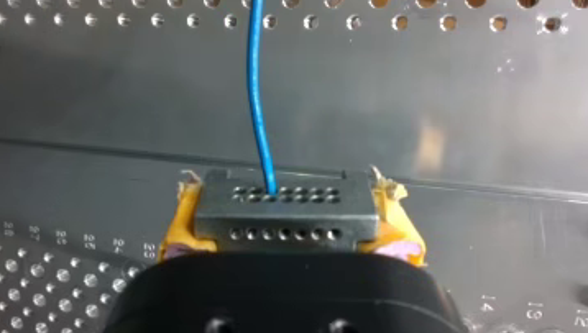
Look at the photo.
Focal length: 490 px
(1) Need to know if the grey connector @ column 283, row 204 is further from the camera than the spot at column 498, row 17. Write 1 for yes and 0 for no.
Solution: 0
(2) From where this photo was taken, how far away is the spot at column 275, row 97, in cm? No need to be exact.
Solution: 24cm.
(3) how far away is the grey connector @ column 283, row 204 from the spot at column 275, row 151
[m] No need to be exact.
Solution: 0.13m.
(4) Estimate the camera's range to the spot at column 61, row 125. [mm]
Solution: 278mm.
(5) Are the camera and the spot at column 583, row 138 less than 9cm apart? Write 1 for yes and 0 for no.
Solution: 0
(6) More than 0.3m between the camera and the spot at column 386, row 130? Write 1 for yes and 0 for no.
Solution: 0
